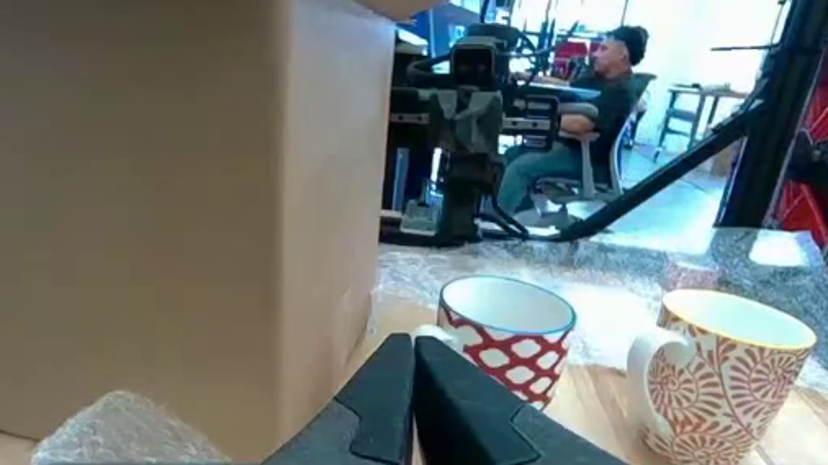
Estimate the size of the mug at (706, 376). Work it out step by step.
True span ≈ 11.8 cm
Opposite edges: (665, 456), (746, 299)
Apparent span = √((746 − 665)² + (456 − 299)²) = 177 px
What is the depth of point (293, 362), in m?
0.27
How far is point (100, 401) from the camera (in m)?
0.28
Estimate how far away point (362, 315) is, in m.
0.45
